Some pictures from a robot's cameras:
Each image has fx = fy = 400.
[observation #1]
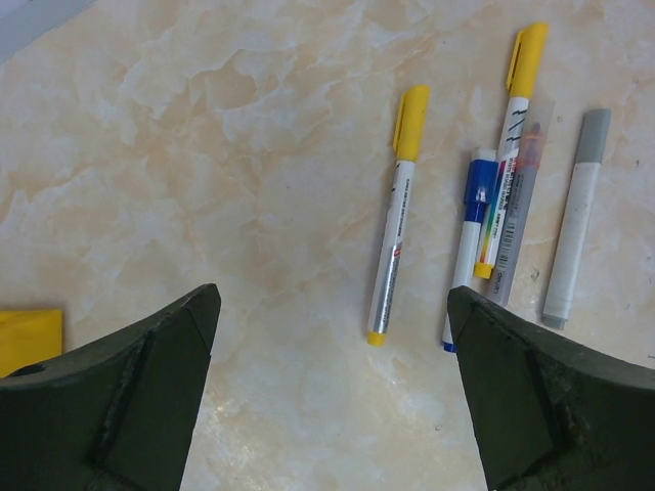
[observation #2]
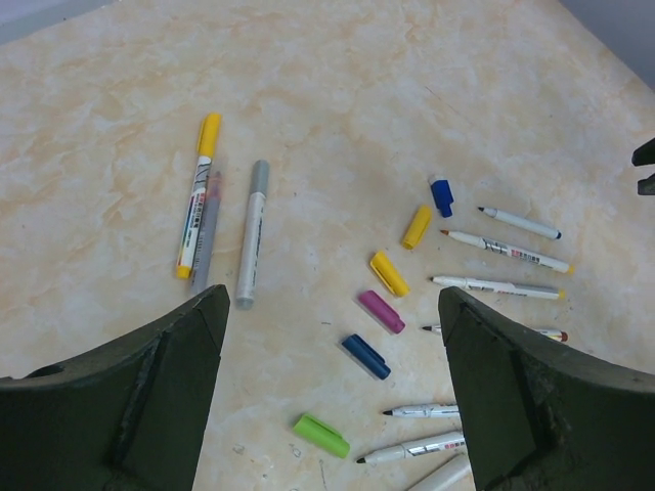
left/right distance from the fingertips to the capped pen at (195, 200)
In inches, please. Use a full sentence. The side offset from the fingertips to the capped pen at (195, 200) works out to 4.3 inches left.
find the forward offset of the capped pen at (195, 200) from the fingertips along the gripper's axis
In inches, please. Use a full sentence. The remaining forward travel before the fingers are even with the capped pen at (195, 200) is 5.6 inches.
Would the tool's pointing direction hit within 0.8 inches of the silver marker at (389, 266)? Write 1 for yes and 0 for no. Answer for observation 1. 0
